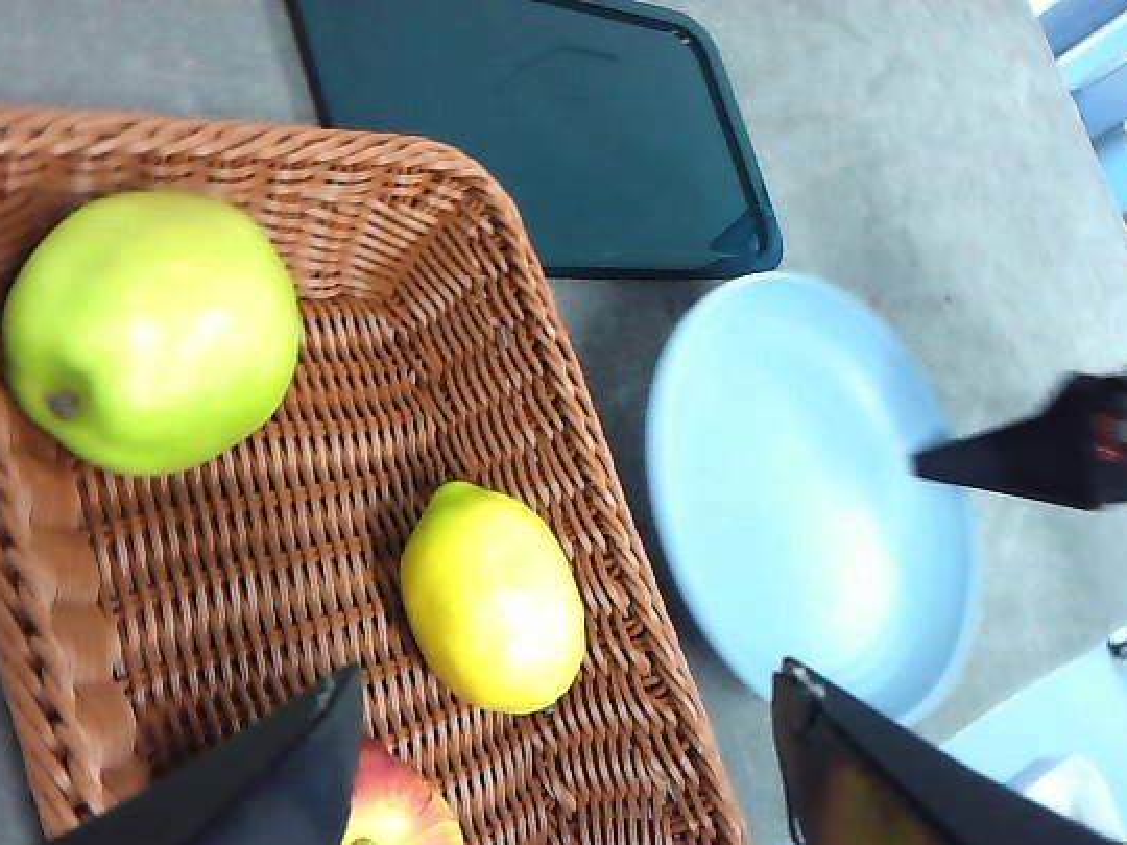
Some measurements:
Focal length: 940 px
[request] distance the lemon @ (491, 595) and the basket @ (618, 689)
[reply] 6.8 cm
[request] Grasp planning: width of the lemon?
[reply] 5.5 cm
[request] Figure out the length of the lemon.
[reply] 7.9 cm
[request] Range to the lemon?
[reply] 29.3 cm
